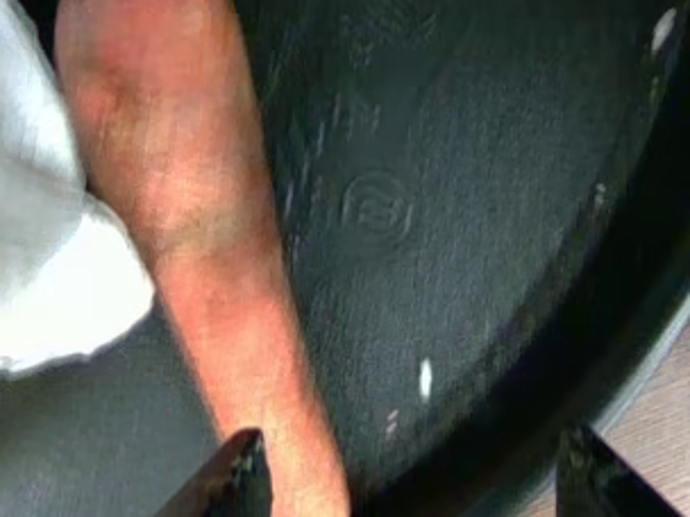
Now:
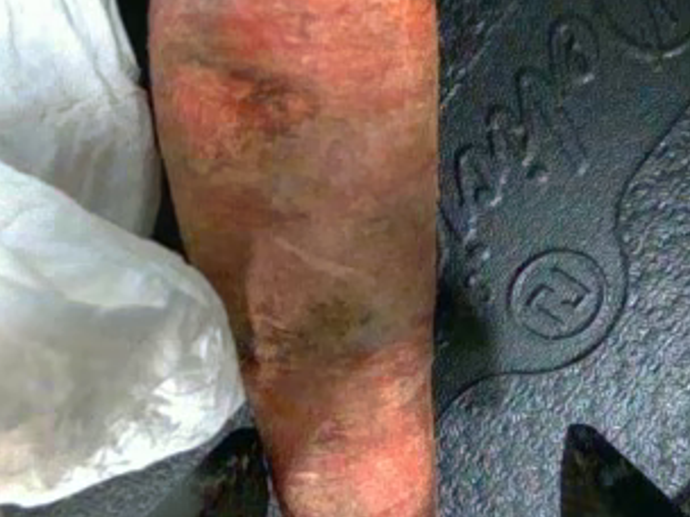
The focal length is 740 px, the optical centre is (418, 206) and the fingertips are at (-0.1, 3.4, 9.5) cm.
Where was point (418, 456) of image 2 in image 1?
[279, 311]
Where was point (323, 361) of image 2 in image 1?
[196, 248]
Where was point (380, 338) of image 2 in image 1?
[230, 231]
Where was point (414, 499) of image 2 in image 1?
[280, 344]
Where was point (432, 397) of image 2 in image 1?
[288, 274]
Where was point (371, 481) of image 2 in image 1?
[244, 332]
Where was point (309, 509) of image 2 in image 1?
[207, 354]
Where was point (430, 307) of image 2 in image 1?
[266, 211]
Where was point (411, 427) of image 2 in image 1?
[267, 293]
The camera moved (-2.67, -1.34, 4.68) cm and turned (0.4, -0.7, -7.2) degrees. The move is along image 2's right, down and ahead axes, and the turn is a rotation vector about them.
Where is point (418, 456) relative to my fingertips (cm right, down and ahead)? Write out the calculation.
Same point in image 1: (279, 311)
Lens distortion: small
With the camera's turn undone = (279, 311) rotated by (-0.4, 0.7, 7.2) degrees = (276, 298)
Disparity in y = 298 - 456 = -158 px
Pixels from centre = 298 - 206 = 92 px
Depth = (focal length * move down - pixels from centre * move ahead) / disparity = (740 * (-1.34) - 92 * 4.68) / (-158) = (-991.6 - 430.56) / (-158) = -1422.16 / (-158) = 9.0 cm
Right of the camera = (x - centre x) * depth / focal length = (418 - 418) * 9.0 / 740 = 0.0 cm
Down from the camera = (y - centre y) * depth / focal length = (456 - 206) * 9.0 / 740 = 3.0 cm
From the fingertips = (right, down, depth) - fingertips = (0.0, 3.0, 9.0) - (-0.1, 3.4, 9.5) = (0.1, -0.4, -0.5) cm
Would the fingertips close on that exact spot? yes
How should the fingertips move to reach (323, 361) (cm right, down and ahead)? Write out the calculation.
Same point in image 1: (196, 248)
Lens distortion: small
With the camera's turn undone = (196, 248) rotated by (-0.4, 0.7, 7.2) degrees = (202, 226)
Disparity in y = 226 - 361 = -135 px
Pixels from centre = 226 - 206 = 20 px
Depth = (focal length * move down - pixels from centre * move ahead) / disparity = (740 * (-1.34) - 20 * 4.68) / (-135) = (-991.6 - 93.6) / (-135) = -1085.2 / (-135) = 8.0 cm
Right of the camera = (x - centre x) * depth / focal length = (323 - 418) * 8.0 / 740 = -1.0 cm
Down from the camera = (y - centre y) * depth / focal length = (361 - 206) * 8.0 / 740 = 1.7 cm
From the fingertips = (right, down, depth) - fingertips = (-1.0, 1.7, 8.0) - (-0.1, 3.4, 9.5) = (-0.9, -1.7, -1.5) cm
Would the fingertips close on that exact spot? no
